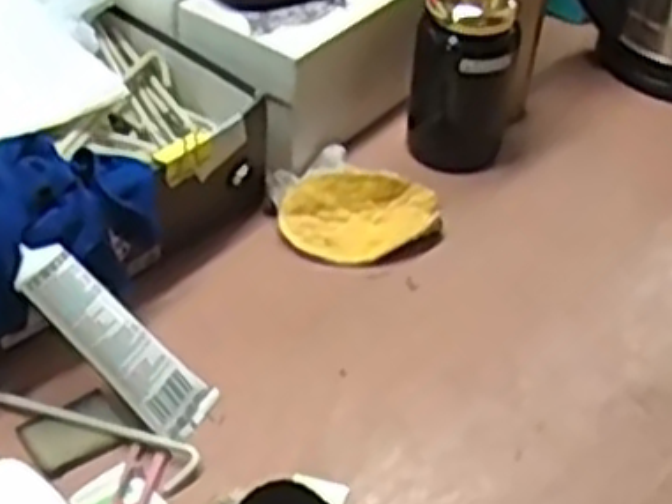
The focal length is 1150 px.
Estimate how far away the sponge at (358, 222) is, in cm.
86.1
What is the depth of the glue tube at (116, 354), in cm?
71.3
